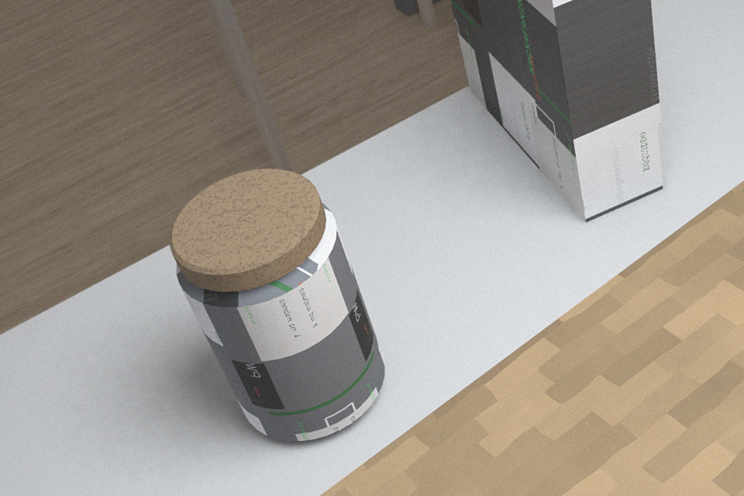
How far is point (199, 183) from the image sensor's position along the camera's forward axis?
1.912 meters

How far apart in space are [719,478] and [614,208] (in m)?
0.197

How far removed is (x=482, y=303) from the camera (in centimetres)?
61.8

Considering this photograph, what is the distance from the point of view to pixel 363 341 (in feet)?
1.827

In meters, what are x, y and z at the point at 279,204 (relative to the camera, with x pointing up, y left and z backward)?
(0.021, 0.044, -0.519)

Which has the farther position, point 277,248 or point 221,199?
point 221,199

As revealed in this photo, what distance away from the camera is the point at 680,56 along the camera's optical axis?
2.449 feet

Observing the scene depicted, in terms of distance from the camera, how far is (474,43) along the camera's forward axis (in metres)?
0.714

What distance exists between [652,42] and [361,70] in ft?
4.914

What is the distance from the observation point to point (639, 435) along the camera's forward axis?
0.526 meters

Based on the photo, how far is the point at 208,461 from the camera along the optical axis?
580 millimetres

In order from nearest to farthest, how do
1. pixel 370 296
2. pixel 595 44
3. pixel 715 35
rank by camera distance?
pixel 595 44 < pixel 370 296 < pixel 715 35

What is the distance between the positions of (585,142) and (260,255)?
215 mm

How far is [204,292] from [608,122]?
0.249m

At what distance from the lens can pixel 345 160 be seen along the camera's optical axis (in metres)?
0.751

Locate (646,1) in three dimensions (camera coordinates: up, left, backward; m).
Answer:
(0.129, -0.143, -0.568)

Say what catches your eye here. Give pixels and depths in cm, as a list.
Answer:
- jar [279, 303]: 50.4 cm

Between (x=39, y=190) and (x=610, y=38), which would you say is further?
(x=39, y=190)
